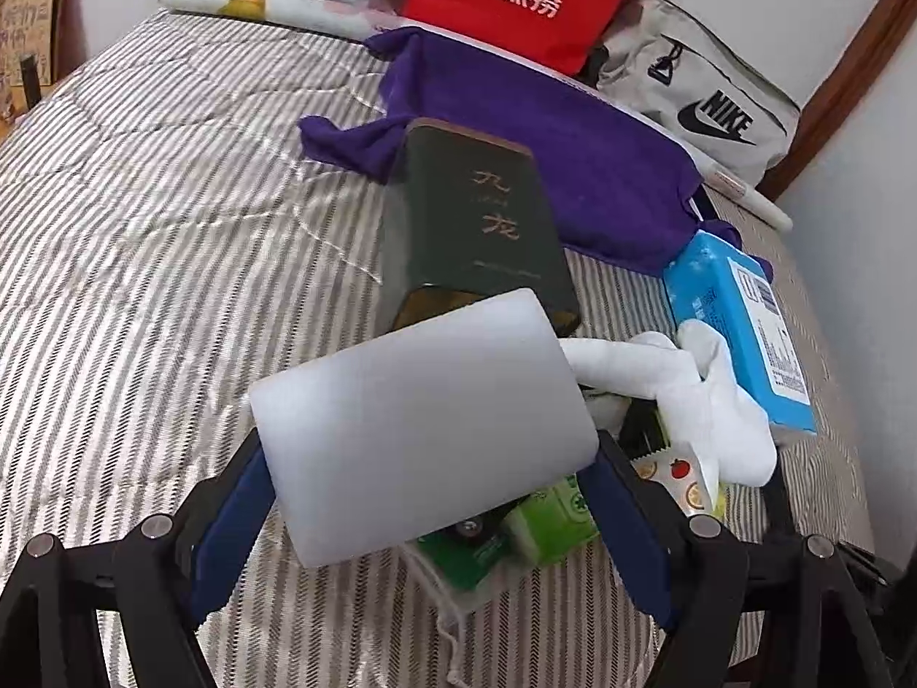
**Question:** Between saying the purple towel at (621, 186) is on the photo's right and saying it is on the photo's left, which is accurate, the first or the second?
**Answer:** the first

**Question:** Tapping the purple towel at (621, 186) on its left edge sends it which way, toward the centre or away from the centre of the image?
**Answer:** away from the centre

